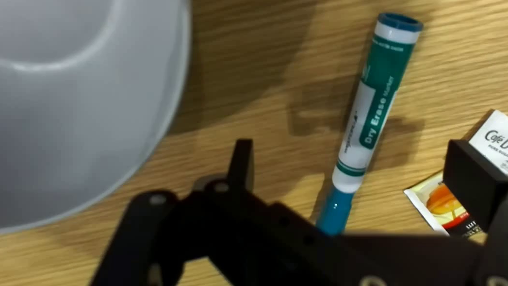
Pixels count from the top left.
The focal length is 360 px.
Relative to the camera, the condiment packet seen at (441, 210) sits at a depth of 22.9 cm.
